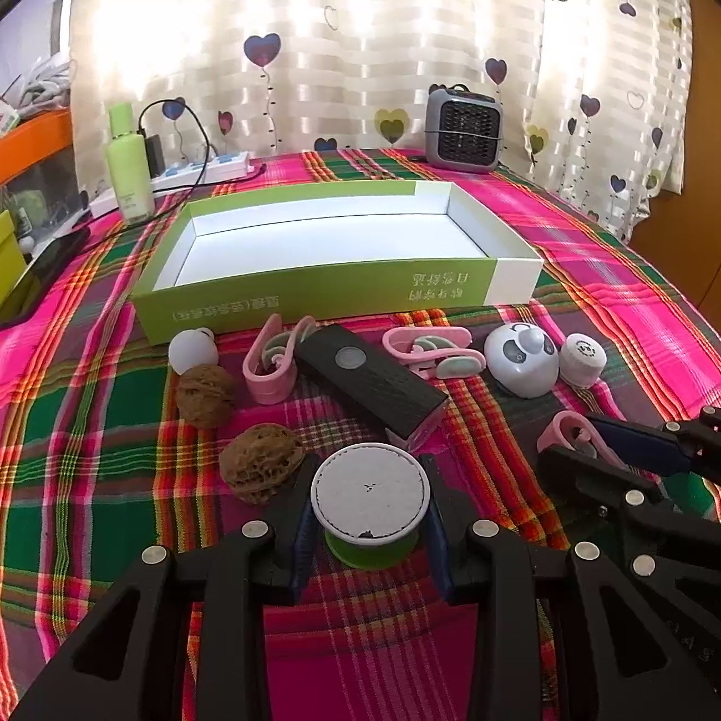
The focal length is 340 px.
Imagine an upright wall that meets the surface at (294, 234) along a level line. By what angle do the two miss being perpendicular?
1°
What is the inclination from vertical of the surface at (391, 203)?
9°
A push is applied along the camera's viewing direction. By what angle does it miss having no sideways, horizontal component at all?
43°
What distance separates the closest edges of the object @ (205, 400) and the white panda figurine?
11.4cm
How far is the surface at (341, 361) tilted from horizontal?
4°
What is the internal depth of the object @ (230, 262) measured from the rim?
3.4cm
